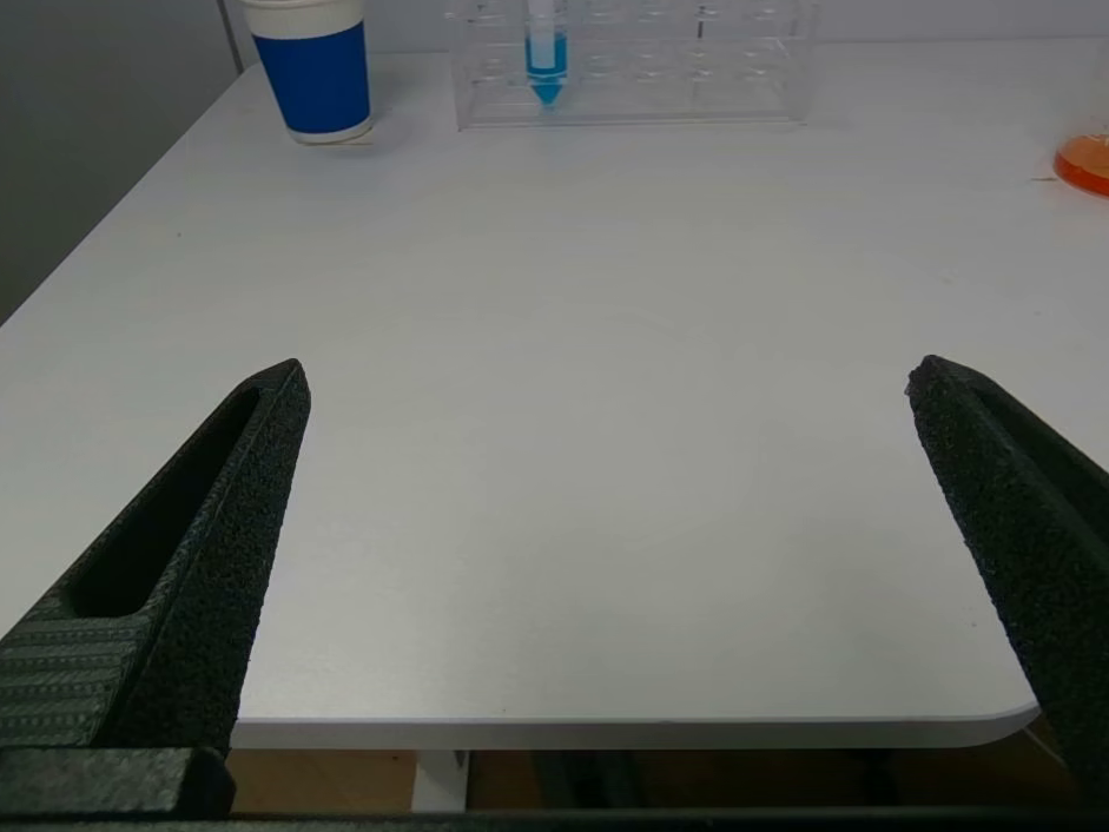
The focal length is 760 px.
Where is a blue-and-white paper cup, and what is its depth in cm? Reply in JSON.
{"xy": [318, 99], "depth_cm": 51.0}
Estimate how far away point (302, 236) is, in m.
0.44
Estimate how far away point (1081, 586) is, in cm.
8.1
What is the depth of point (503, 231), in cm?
43.2
